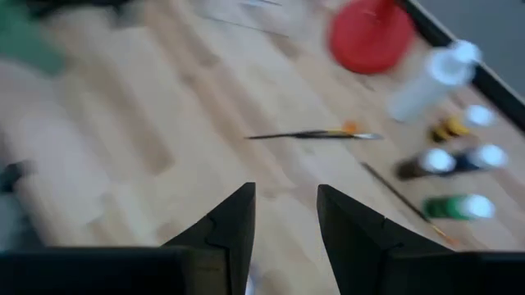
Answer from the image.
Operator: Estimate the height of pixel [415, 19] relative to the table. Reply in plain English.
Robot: It's 1.7 centimeters up.
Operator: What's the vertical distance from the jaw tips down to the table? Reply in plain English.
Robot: The drop is 32.3 centimeters.
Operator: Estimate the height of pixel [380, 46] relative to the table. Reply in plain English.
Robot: It's 3.0 centimeters up.
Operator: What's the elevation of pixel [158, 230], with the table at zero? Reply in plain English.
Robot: Its height is 0.0 centimeters.
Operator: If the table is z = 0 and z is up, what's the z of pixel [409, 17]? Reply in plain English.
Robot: Its height is 1.6 centimeters.
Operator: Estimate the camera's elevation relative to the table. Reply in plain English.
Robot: The camera is at 43.4 centimeters.
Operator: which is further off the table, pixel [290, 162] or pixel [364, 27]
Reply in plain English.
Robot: It's pixel [364, 27].
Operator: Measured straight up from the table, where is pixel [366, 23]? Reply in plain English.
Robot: It's 3.5 centimeters up.
